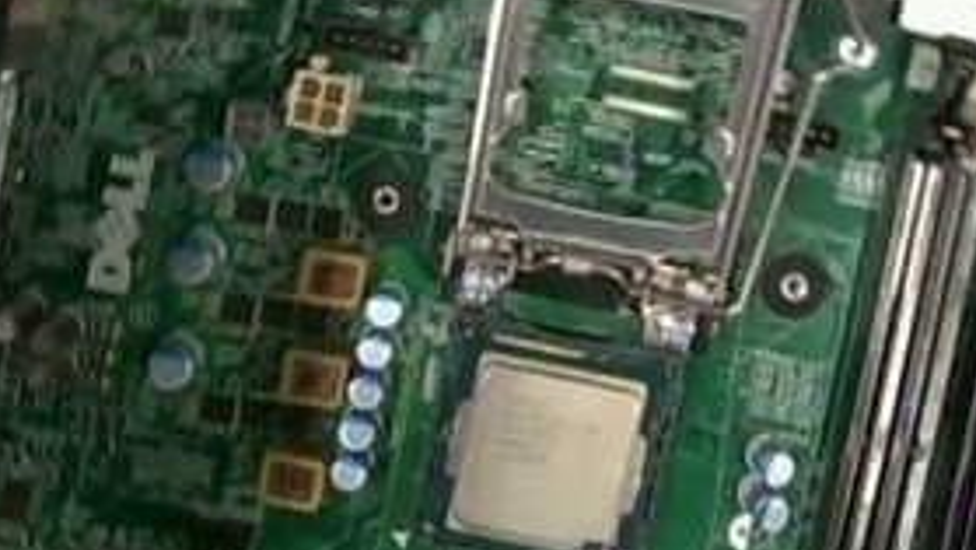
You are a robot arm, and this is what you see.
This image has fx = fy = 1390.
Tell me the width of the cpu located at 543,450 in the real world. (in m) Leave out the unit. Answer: 0.033
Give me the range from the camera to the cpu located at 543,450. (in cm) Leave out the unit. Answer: 24.5
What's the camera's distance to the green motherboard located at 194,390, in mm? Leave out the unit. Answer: 250
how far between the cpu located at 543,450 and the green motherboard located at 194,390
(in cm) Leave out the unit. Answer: 6.4
